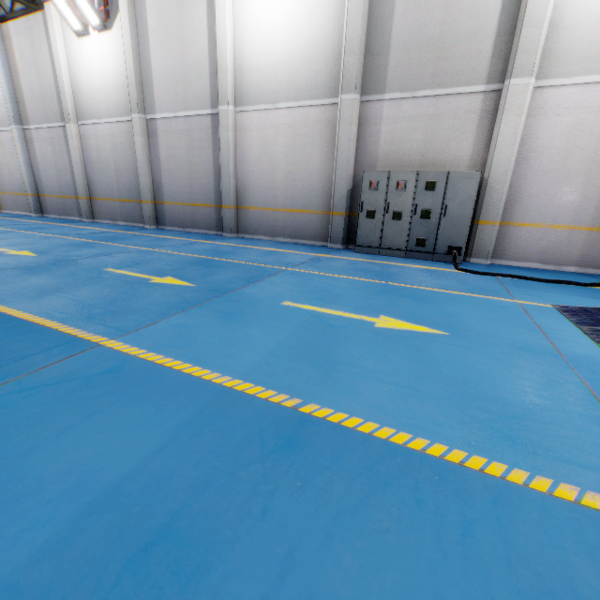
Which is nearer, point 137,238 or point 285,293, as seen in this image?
point 285,293

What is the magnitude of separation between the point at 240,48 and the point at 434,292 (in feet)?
31.1

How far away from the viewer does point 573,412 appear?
84.2 inches

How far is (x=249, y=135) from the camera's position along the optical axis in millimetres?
9734

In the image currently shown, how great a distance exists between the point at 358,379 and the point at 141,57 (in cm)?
1373

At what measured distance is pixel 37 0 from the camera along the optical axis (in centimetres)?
1180

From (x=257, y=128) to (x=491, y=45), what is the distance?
6358mm

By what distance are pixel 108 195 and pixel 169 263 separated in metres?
9.77

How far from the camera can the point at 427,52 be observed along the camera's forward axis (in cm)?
732

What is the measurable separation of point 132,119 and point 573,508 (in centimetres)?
1455

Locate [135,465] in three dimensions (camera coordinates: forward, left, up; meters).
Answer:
(1.56, 0.86, -0.86)

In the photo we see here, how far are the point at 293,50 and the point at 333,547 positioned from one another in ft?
35.8

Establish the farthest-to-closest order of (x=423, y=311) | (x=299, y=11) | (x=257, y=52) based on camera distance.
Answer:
(x=257, y=52)
(x=299, y=11)
(x=423, y=311)

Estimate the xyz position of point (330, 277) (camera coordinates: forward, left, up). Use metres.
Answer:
(5.71, -0.58, 0.44)

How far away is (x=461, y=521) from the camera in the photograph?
136 cm

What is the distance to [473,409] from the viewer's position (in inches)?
83.8

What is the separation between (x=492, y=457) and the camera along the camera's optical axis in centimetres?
172

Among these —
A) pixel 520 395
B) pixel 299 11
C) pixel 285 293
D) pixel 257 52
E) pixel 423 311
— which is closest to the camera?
pixel 520 395

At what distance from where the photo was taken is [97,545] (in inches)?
47.4

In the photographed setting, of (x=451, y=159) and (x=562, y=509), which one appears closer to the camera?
(x=562, y=509)

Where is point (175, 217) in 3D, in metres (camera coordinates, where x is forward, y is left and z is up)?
(11.90, 4.93, 3.29)

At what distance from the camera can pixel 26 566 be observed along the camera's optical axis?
1.12 m

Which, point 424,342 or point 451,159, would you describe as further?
point 451,159
